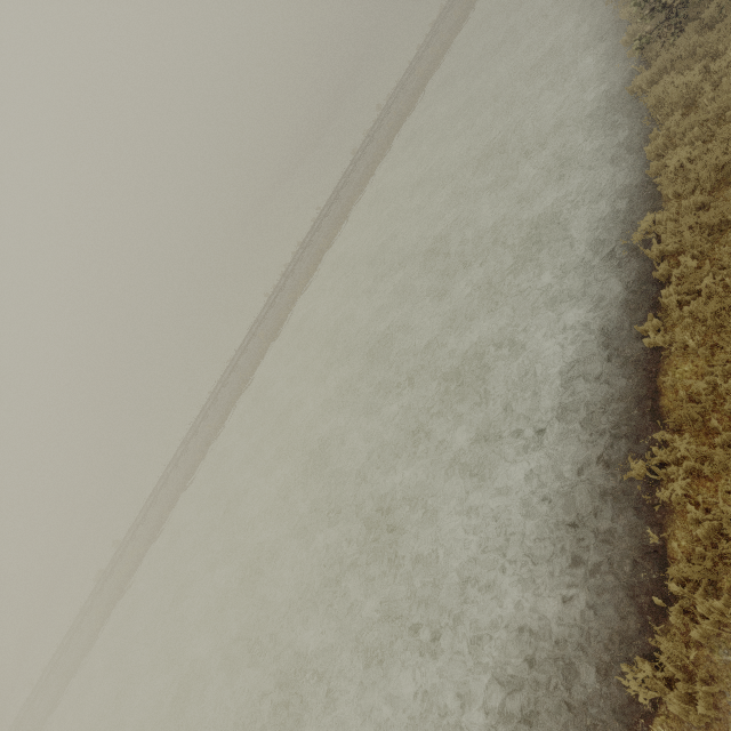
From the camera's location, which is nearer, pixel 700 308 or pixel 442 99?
pixel 700 308

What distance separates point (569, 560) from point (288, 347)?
20.6 m

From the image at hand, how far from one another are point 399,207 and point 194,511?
2295 cm

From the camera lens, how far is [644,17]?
10195 mm

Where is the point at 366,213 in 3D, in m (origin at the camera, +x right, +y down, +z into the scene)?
(0.04, -10.65, 25.53)

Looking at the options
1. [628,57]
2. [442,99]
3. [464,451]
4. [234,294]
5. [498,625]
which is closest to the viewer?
[498,625]

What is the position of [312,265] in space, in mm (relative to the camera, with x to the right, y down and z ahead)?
(-3905, -7349, 26875)

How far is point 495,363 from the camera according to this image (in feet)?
34.5

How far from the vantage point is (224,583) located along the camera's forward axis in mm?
16516

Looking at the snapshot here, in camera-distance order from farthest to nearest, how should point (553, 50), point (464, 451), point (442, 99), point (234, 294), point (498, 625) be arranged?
point (234, 294) → point (442, 99) → point (553, 50) → point (464, 451) → point (498, 625)

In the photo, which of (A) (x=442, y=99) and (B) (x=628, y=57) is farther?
(A) (x=442, y=99)

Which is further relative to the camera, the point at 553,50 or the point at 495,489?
the point at 553,50

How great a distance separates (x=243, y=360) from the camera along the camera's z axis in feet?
90.0

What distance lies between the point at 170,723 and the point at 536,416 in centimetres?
1832

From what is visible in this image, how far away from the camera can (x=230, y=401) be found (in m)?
26.3

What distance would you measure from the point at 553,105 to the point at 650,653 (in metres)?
17.4

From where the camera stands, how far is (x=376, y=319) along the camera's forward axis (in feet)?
56.3

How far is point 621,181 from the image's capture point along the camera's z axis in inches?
394

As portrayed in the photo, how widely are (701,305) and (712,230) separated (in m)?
1.96

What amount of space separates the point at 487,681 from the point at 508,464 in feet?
13.8

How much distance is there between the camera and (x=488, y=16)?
2556 centimetres

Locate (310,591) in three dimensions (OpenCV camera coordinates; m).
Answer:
(-1.81, 7.39, 11.97)
